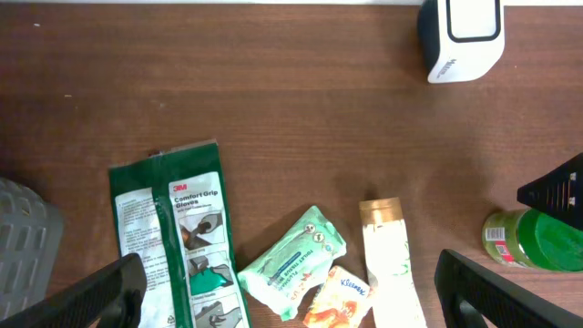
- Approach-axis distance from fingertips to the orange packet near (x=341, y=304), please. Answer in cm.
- Still 15.2 cm.
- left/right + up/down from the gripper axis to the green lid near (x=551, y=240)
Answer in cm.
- You'd move 25.9 cm right and 12.5 cm down.
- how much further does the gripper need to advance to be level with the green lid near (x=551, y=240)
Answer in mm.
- Close to 158 mm.
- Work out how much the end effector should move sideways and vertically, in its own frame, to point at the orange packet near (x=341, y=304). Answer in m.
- Go 0.054 m right and 0.209 m down.
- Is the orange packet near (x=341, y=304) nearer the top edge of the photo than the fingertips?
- No.
